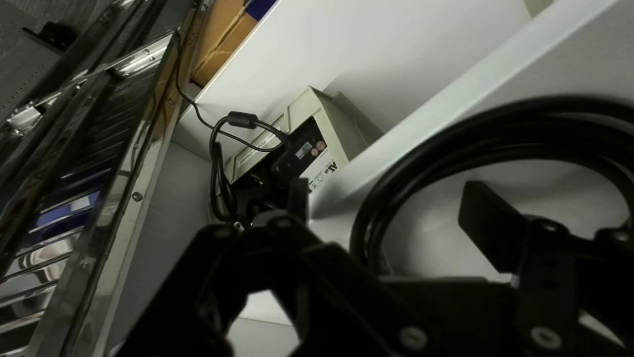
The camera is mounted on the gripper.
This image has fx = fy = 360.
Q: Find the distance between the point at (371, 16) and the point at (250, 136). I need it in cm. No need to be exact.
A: 21 centimeters
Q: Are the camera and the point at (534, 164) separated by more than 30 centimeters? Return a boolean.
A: false
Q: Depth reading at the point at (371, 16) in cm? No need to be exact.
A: 44 centimeters
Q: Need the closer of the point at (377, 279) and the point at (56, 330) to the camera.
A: the point at (377, 279)
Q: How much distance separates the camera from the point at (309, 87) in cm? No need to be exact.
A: 46 centimeters
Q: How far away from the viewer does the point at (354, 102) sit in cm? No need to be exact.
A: 53 centimeters
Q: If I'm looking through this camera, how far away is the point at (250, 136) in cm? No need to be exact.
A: 49 centimeters
